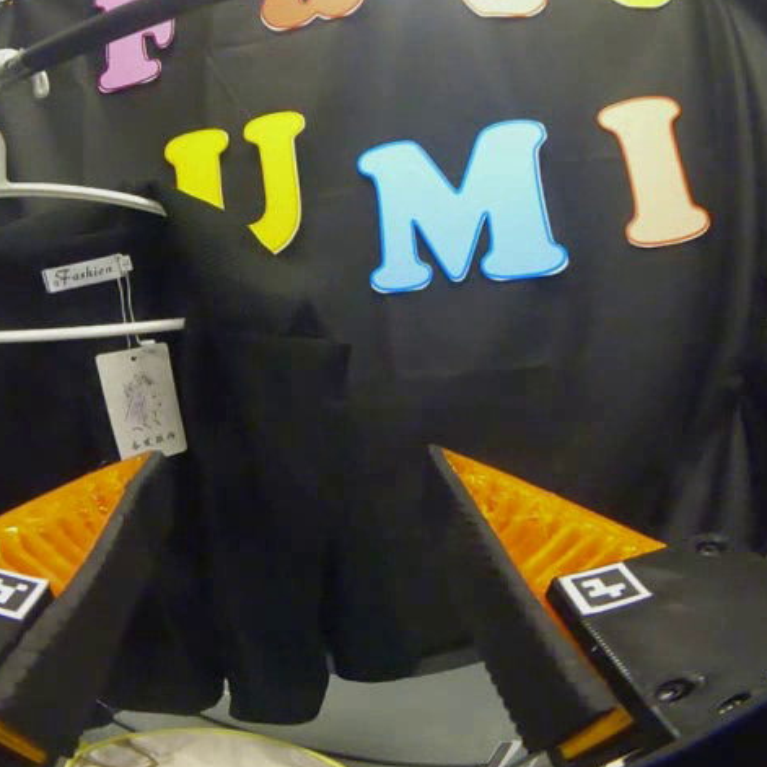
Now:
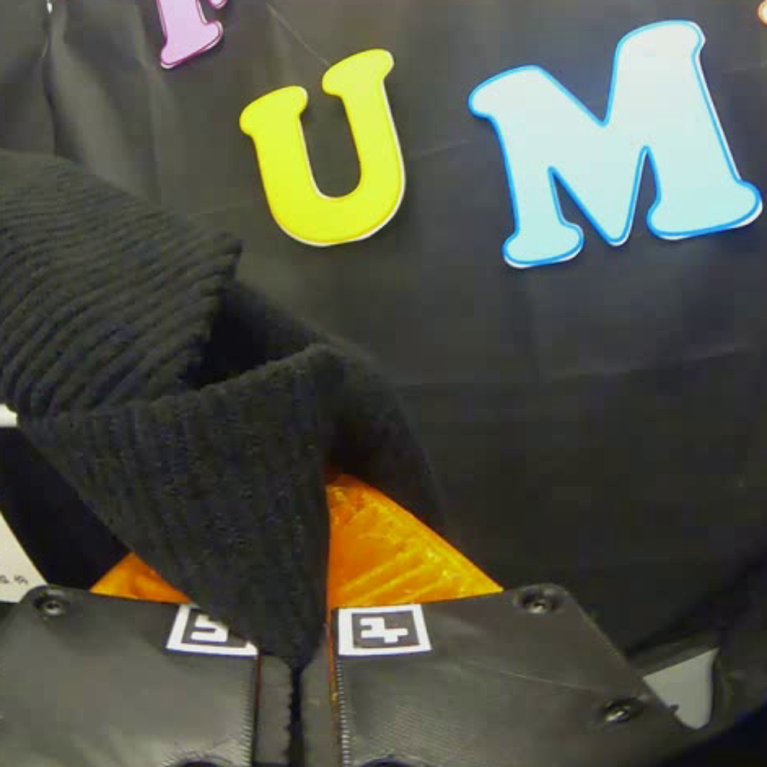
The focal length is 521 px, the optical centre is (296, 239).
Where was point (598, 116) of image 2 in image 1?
[454, 185]
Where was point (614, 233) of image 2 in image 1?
[455, 273]
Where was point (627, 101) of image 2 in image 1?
[478, 177]
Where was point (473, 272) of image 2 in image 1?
[346, 292]
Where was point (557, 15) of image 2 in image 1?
[439, 103]
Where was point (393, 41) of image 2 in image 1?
[306, 106]
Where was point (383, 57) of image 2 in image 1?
[297, 119]
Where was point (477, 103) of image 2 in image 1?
[364, 164]
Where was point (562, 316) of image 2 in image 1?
[413, 331]
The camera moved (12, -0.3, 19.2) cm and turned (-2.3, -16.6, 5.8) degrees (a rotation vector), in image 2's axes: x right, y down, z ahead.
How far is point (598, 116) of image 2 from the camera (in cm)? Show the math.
In image 1: (454, 185)
Lens distortion: too large to triangulate
Estimated depth: about 57.3 cm
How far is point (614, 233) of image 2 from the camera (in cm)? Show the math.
In image 1: (455, 273)
Lens distortion: too large to triangulate
Estimated depth: about 56.3 cm
